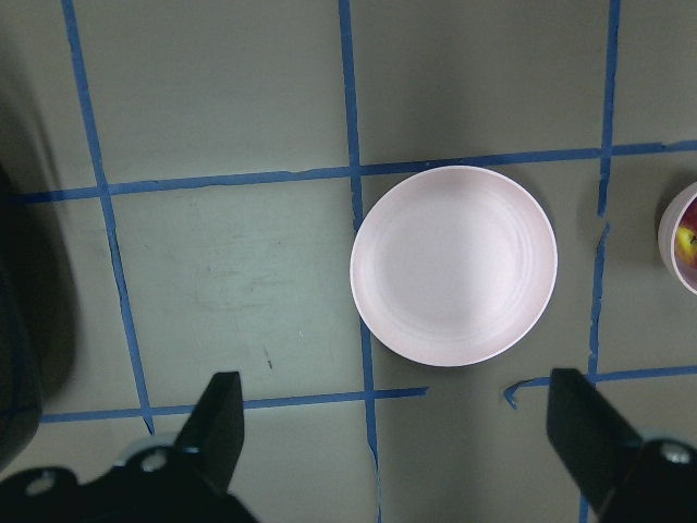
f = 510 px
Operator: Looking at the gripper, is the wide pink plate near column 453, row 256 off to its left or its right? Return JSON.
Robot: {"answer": "right"}
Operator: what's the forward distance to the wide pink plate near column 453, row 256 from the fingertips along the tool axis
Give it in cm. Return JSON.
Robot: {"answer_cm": 34.6}
